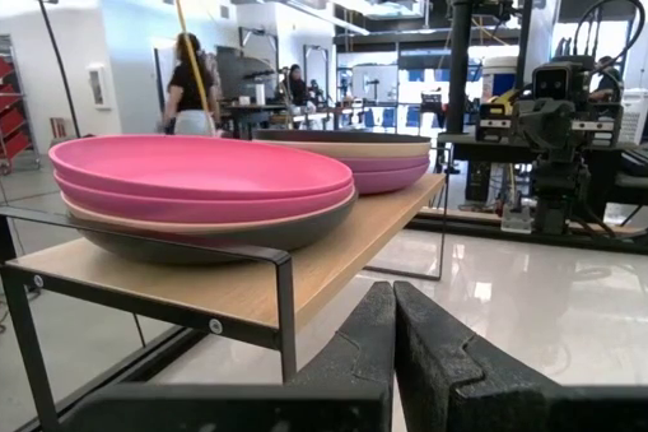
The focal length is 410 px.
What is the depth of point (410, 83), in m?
4.590
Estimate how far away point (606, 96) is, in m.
0.604
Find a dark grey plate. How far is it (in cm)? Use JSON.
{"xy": [288, 236], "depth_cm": 25.0}
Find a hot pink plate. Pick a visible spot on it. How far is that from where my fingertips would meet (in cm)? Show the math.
Where the fingertips would meet: pixel (390, 305), depth: about 11.0 cm
Hot pink plate: pixel (158, 166), depth: about 32.8 cm
Ahead = object depth - fingertip depth = 32.8 - 11.0 = 21.8 cm
Right of the fingertips: about -16.5 cm
Down from the fingertips: about -7.2 cm
Distance = sqrt(ahead^2 + right^2 + down^2) = sqrt(21.8^2 + (-16.5)^2 + (-7.2)^2) = 28.3 cm
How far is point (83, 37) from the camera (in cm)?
489.7
